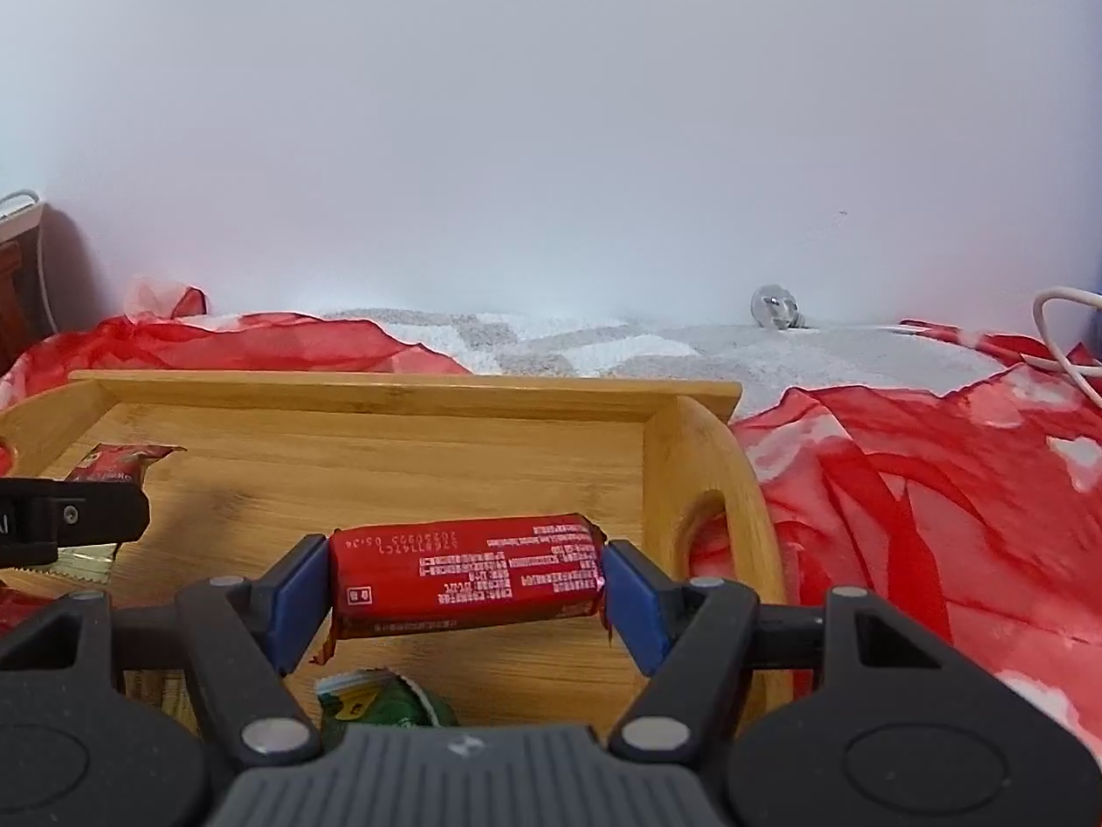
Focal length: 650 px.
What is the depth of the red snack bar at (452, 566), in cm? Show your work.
Actual size ≈ 2.5 cm
Endpoints: (445, 521), (464, 630)
Size in the image = √((464 − 445)² + (630 − 521)²) = 111 px
Distance = focal length × actual size / size in the image = 650 × 2.5 / 111 = 14.6 cm
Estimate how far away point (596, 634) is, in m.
0.179
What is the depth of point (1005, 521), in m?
0.198
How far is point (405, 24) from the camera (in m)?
0.396
